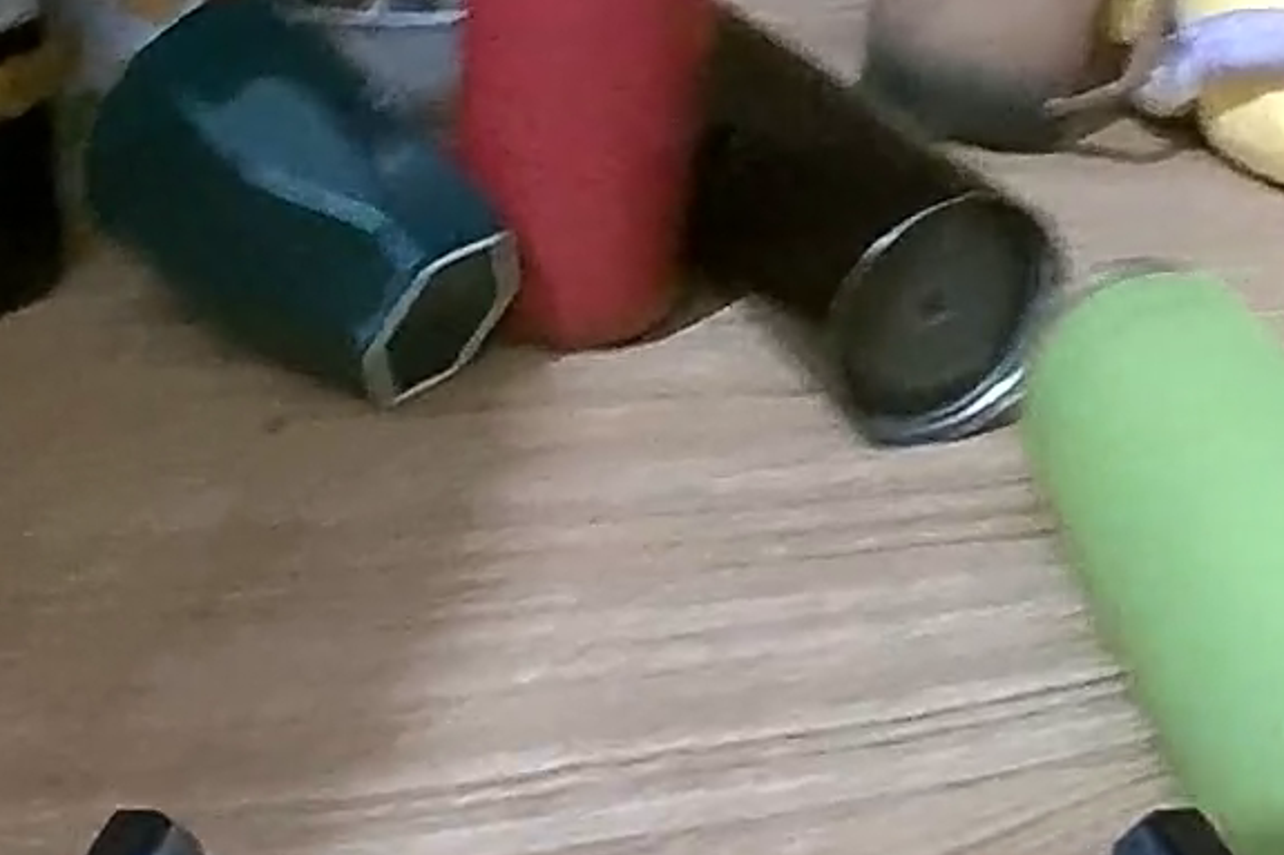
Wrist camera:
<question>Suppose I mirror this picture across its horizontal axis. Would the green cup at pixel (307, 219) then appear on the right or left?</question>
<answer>left</answer>
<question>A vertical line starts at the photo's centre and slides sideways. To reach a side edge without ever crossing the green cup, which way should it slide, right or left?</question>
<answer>right</answer>
